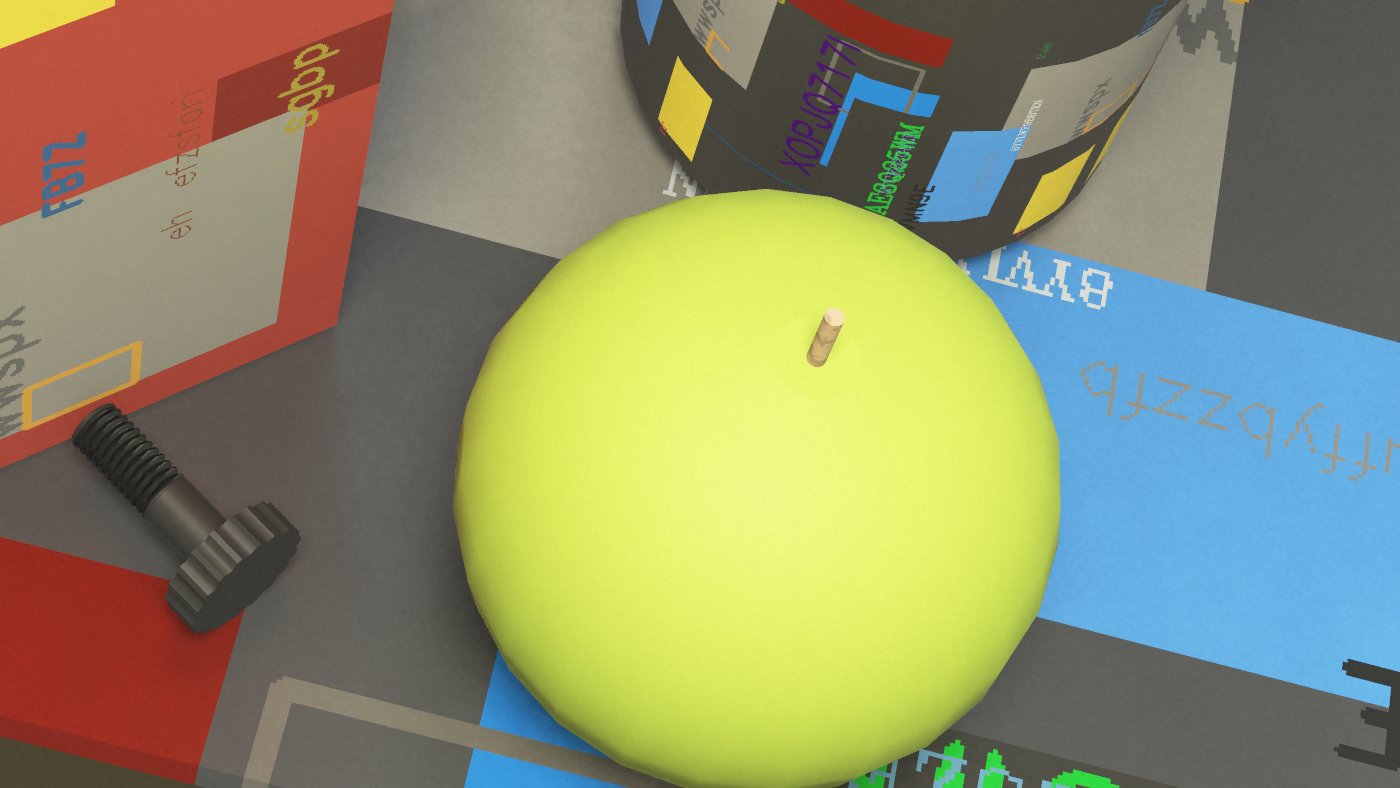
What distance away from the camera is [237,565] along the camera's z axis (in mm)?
434

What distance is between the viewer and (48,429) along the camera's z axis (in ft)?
1.480

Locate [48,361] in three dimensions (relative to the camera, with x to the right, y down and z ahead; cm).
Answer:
(-8.5, -0.4, 43.4)

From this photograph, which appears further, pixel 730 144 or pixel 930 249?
pixel 730 144

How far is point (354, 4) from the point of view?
0.399 meters

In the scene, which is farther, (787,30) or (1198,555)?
(1198,555)

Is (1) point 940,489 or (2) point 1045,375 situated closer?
(1) point 940,489

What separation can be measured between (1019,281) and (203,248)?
0.131 metres

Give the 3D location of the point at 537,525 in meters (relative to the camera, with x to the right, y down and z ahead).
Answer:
(-0.020, 0.016, 0.405)

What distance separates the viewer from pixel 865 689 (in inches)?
15.88

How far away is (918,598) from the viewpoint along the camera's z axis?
0.401 meters

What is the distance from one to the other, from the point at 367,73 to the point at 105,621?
0.283ft

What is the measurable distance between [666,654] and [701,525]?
0.056ft

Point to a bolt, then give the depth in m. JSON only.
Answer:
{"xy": [190, 524], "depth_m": 0.441}

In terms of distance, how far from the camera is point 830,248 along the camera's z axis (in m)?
0.412

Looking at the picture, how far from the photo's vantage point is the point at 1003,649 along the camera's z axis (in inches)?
16.42

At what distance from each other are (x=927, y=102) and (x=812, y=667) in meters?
0.091

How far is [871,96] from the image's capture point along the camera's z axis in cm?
45.2
